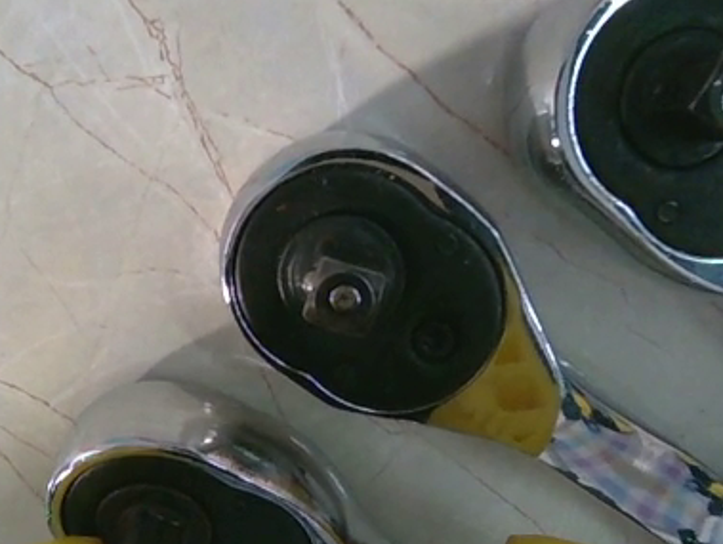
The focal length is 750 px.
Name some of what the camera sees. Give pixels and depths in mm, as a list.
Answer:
- lowest ratchet [212, 535]: 85 mm

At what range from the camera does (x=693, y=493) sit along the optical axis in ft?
0.337

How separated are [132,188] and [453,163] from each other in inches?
1.46

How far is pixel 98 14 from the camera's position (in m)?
0.077

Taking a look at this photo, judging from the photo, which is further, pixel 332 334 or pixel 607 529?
pixel 607 529

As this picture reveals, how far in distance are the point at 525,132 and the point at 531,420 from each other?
1.27 inches

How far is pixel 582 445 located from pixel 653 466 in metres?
0.012

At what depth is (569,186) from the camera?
78mm

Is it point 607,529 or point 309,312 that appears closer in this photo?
point 309,312

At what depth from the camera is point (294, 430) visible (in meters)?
0.098

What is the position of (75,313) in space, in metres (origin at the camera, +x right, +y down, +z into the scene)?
(-0.035, 0.005, 0.088)

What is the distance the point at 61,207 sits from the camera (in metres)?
0.084

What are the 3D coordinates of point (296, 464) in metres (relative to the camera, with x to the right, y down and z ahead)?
(-0.008, 0.024, 0.093)

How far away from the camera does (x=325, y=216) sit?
74 millimetres

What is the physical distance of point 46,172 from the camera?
0.082m

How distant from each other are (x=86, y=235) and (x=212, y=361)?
0.022m

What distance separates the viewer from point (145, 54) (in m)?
0.080
